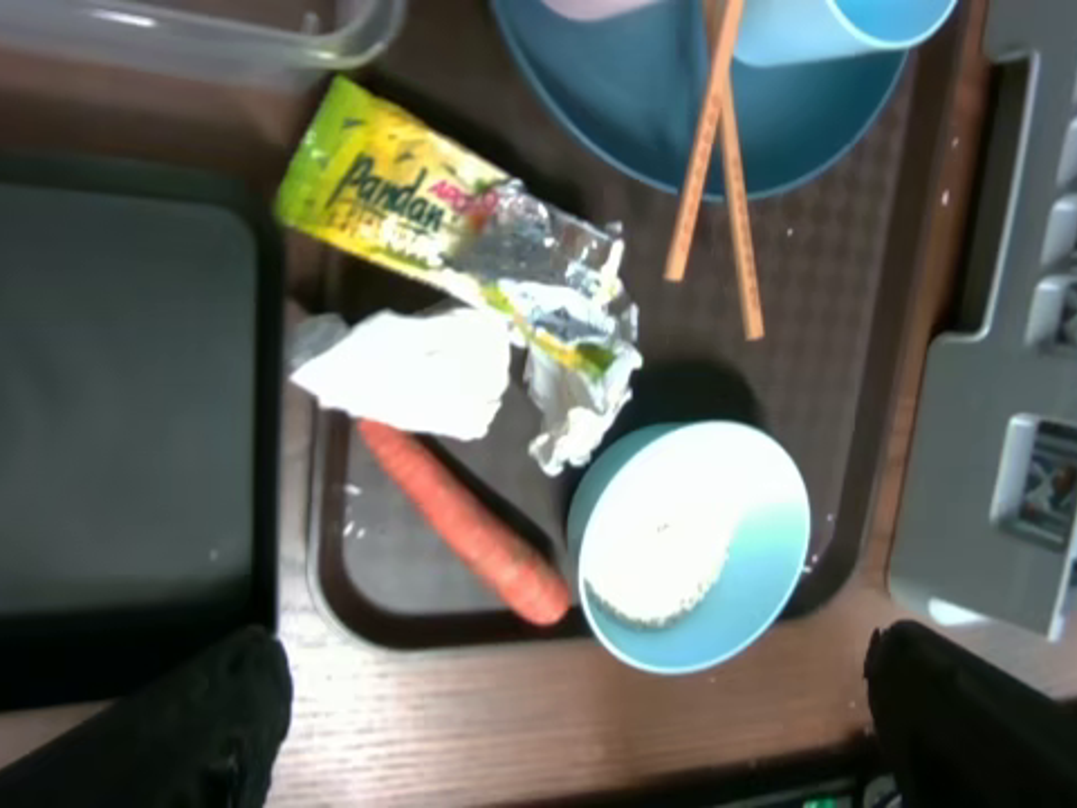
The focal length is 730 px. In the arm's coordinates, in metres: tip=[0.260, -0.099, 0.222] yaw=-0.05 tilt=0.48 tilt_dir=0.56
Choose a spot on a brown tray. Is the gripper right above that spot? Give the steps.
Brown tray: pixel (804, 382)
Where the gripper would land: (367, 405)
Offset right in the image ≈ 0.232 m
Offset up in the image ≈ -0.009 m (as if seen from straight overhead; perspective puts the point's pixel above the landing spot)
Image right, in the arm's axes = (cos(yaw), sin(yaw)) = (cos(-0.05), sin(-0.05)) = (0.999, -0.050)
Image up, in the arm's axes = (-sin(yaw), cos(yaw)) = (0.050, 0.999)
Move = offset right · image right + offset up · image up = 0.232 · (0.999, -0.050) + (-0.009) · (0.050, 0.999) = (0.231, -0.021) m
New position = tip + move = (0.260, -0.099) + (0.231, -0.021) = (0.491, -0.120) m
Distance to move = √(0.231² + (-0.021)²) = 0.232 m
Lined up (within 0.02 m)? 0.232 ≥ 0.02, so no
